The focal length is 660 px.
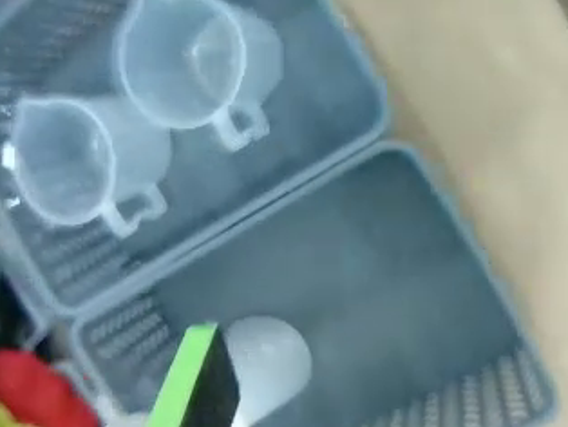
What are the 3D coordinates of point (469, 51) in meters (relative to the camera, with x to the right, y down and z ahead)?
(0.146, -0.127, 0.495)

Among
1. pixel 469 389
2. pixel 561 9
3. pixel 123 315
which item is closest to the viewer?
pixel 561 9

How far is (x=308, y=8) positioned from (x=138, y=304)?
29.6 centimetres

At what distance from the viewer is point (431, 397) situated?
54.0cm

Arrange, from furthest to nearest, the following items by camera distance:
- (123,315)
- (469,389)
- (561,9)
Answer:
(123,315), (469,389), (561,9)

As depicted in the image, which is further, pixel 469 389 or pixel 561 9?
pixel 469 389

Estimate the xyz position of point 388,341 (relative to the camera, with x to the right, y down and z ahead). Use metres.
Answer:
(0.088, 0.111, 0.554)

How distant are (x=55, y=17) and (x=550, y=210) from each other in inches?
17.06

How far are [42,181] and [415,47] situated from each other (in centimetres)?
32.0

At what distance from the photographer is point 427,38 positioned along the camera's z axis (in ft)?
1.646

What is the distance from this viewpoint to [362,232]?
0.540 metres

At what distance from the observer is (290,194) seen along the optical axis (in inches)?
16.55

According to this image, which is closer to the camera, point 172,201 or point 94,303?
point 94,303

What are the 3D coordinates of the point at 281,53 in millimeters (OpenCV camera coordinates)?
(-3, -130, 525)

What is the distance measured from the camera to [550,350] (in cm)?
52.7

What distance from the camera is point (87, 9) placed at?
51.7 cm

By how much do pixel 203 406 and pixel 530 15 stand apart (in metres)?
0.450

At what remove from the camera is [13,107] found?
21.63 inches

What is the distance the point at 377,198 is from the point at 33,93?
33.3cm

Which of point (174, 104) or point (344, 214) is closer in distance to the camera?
point (174, 104)

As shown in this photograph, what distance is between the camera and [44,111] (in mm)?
478

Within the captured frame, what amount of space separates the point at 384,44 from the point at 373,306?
0.219m

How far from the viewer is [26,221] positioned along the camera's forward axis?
0.506 meters
